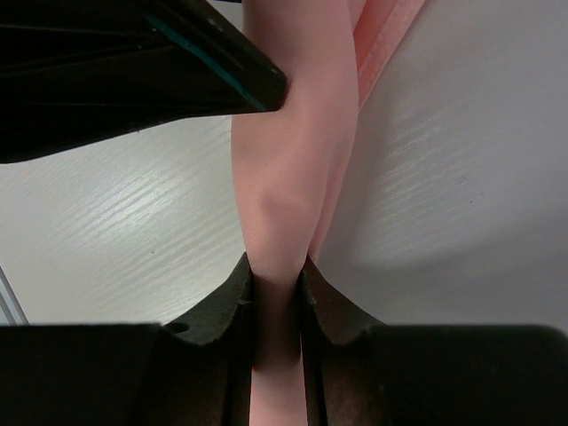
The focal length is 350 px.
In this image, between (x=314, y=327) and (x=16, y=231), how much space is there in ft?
0.84

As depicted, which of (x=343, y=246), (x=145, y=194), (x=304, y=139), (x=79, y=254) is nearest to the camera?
(x=304, y=139)

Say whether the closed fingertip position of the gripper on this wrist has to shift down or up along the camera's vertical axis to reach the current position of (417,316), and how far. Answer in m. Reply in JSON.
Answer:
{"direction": "down", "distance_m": 0.020}

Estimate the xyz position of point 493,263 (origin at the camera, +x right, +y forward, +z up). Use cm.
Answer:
(7.4, 12.1, -1.7)

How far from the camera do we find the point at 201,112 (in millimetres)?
96

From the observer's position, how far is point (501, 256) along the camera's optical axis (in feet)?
0.39

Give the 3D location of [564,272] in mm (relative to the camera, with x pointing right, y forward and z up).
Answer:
(93, 113, -19)

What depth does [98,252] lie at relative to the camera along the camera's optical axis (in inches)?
8.36

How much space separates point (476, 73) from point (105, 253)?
0.21m

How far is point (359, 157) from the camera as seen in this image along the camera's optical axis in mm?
132

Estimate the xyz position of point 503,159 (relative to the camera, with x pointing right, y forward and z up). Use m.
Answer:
(0.073, 0.113, 0.018)

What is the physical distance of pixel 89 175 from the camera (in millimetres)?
200

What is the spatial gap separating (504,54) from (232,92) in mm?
85

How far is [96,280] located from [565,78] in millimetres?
249

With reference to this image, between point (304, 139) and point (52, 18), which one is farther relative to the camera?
point (304, 139)

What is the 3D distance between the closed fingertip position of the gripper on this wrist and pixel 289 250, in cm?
3.7

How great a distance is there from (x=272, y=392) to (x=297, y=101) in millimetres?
99

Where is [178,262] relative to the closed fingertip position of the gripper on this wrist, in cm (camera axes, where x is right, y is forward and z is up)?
(-5.4, 3.6, -0.5)

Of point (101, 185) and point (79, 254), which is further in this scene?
point (79, 254)

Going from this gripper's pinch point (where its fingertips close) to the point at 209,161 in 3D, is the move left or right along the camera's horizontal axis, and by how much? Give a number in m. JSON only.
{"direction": "left", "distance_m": 0.032}

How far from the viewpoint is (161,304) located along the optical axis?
19.9 cm

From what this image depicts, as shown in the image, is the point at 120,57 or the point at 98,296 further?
the point at 98,296

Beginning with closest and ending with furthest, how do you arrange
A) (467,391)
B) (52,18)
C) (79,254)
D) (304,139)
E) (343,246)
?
(467,391)
(52,18)
(304,139)
(343,246)
(79,254)

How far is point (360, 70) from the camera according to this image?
0.12 metres

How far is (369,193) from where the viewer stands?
134mm

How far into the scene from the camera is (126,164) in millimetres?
186

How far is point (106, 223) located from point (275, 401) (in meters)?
0.14
